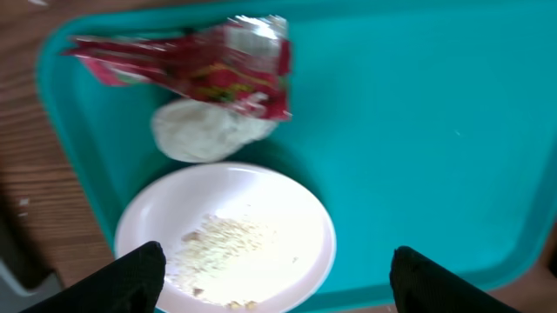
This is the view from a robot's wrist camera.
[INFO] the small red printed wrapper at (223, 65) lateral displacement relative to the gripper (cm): 3.3 to the left
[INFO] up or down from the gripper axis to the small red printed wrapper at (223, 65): up
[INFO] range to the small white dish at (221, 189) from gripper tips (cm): 14.2
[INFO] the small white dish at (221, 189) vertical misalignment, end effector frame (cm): 5.2 down
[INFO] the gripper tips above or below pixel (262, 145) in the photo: below
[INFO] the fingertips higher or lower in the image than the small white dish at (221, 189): lower
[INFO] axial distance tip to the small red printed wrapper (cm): 10.6
